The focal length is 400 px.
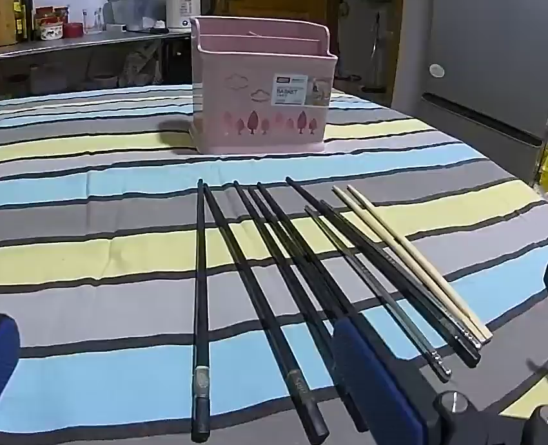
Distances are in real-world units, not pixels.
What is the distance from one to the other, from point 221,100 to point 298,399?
295 millimetres

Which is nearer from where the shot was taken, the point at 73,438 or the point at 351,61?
the point at 73,438

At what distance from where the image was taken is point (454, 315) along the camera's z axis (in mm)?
236

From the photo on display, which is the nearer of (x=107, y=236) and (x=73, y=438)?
(x=73, y=438)

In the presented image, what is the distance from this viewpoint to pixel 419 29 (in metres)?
2.76

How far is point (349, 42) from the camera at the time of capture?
12.311 ft

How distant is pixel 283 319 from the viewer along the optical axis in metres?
0.22

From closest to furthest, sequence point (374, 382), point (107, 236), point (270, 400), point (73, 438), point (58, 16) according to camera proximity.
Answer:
point (374, 382), point (73, 438), point (270, 400), point (107, 236), point (58, 16)

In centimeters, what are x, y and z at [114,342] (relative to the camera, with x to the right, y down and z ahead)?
(-7.9, 6.3, 18.5)

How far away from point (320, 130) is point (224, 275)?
24.7cm

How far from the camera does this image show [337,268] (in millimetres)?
267

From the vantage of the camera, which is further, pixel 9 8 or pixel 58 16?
pixel 58 16

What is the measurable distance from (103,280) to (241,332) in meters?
0.09

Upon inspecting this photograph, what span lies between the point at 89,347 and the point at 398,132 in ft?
1.56

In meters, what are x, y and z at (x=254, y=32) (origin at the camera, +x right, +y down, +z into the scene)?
(-0.013, -0.222, 0.431)

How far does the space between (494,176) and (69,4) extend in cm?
173.0

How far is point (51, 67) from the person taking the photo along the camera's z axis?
4.547ft

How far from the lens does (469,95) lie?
1.19 m

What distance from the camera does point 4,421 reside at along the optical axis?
129mm

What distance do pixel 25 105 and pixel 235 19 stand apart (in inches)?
14.90

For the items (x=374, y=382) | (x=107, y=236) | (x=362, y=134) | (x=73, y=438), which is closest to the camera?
(x=374, y=382)

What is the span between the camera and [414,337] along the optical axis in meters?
0.22

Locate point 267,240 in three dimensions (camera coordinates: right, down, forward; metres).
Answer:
(-0.005, 0.013, 0.281)
